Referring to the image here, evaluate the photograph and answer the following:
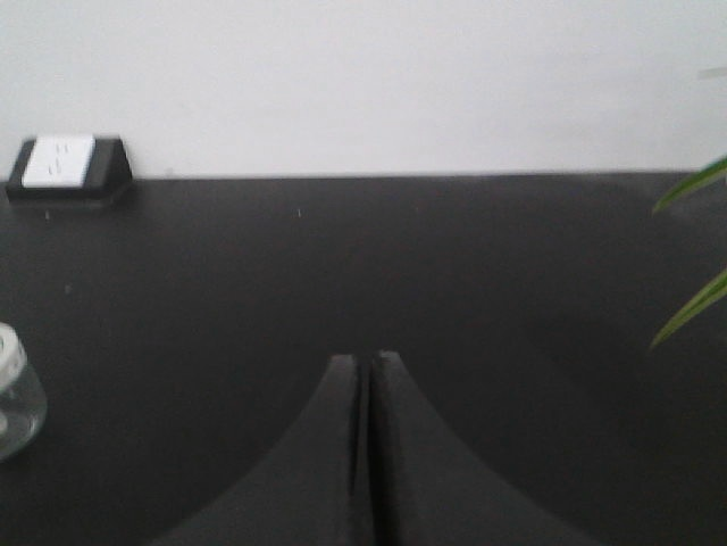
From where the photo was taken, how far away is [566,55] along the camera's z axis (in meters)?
0.762

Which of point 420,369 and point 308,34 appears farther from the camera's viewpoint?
point 308,34

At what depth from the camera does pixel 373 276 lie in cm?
61.9

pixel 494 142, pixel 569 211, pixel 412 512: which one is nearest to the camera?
pixel 412 512

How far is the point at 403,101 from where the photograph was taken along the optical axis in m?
0.805

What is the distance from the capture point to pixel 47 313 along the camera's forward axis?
1.907 ft

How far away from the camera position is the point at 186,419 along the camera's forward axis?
0.451 metres

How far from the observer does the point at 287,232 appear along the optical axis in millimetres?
711

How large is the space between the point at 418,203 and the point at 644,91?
0.351 metres

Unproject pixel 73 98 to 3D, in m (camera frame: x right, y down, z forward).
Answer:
(-0.425, -0.227, 0.827)

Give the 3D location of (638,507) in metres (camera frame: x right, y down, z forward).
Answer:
(0.180, 0.167, 0.373)

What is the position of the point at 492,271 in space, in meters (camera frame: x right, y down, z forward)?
(0.141, 0.019, 0.622)

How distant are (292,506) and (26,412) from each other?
0.432 metres

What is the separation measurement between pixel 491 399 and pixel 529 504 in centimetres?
40.7

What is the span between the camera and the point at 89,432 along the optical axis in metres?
0.442

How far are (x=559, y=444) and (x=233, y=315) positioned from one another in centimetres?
32.3

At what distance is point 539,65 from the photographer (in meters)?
0.770

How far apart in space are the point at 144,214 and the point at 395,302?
39.5 cm

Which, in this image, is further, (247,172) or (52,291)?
(247,172)

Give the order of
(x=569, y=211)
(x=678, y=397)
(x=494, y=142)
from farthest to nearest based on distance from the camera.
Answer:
1. (x=494, y=142)
2. (x=569, y=211)
3. (x=678, y=397)

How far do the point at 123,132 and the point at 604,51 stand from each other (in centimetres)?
69.6

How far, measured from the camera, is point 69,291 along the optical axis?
61.3cm

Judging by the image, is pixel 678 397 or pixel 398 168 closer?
pixel 678 397
